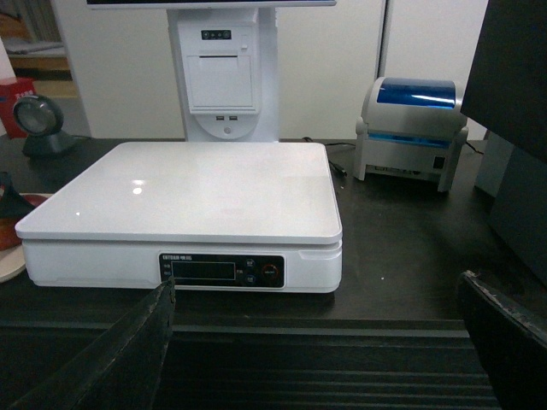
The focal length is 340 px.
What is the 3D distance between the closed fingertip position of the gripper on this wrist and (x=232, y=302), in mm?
305

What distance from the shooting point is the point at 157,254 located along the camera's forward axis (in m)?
0.36

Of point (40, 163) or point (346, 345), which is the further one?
point (40, 163)

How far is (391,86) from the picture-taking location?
1.996 feet

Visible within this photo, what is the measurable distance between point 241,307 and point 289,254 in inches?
3.37

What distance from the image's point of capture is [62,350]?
0.40m

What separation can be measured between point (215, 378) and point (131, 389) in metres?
0.39

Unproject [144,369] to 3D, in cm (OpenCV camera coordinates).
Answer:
(-3.1, 3.6, 8.0)

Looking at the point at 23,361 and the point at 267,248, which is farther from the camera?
the point at 23,361

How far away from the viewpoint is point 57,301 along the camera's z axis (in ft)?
1.29

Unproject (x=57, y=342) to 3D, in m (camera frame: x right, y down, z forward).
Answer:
(-0.256, 0.150, 0.398)

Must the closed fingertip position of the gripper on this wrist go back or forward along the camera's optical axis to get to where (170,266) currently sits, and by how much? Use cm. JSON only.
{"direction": "forward", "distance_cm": 26.1}

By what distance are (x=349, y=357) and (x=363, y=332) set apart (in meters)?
0.04

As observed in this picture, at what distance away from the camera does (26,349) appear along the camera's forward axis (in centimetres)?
40.4

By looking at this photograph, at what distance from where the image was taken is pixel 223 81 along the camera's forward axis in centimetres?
57.9

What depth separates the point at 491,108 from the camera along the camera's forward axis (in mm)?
443

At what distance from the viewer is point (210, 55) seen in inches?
22.05

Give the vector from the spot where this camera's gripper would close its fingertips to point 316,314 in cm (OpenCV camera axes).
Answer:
(3.2, 8.8, 27.5)

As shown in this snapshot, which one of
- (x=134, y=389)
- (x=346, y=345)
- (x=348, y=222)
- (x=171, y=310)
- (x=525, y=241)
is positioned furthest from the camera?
(x=348, y=222)

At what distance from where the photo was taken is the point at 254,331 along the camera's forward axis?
381mm

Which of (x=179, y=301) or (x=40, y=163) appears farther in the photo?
(x=40, y=163)

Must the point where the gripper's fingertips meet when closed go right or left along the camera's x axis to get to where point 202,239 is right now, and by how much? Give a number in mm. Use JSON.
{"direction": "left", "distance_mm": 87}

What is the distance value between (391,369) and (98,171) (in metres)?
0.47

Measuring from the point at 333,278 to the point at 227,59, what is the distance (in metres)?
0.40

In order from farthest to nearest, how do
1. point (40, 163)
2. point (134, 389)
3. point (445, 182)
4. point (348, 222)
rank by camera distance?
point (40, 163) > point (445, 182) > point (348, 222) > point (134, 389)

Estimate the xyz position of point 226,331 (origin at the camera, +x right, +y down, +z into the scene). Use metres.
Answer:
(-0.058, 0.133, 0.384)

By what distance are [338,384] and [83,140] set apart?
0.84 metres
